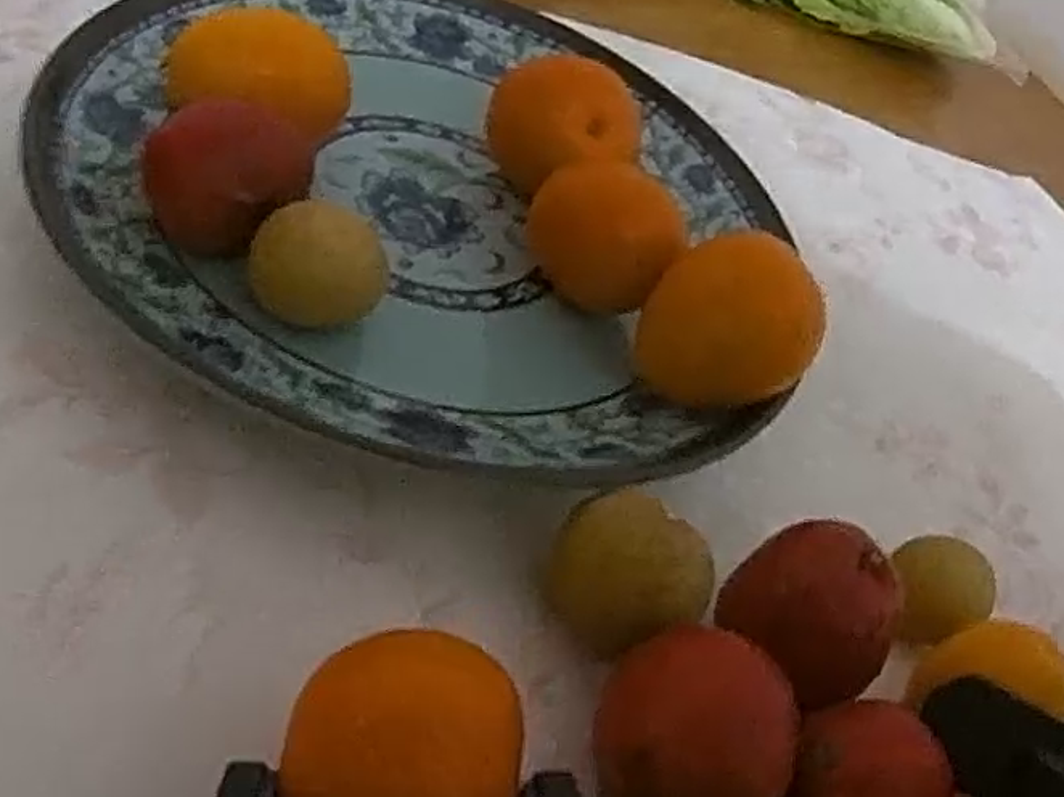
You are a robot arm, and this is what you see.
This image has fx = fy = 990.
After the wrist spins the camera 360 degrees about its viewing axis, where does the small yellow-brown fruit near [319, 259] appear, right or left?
left
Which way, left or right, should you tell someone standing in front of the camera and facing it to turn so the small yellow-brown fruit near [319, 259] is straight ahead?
right
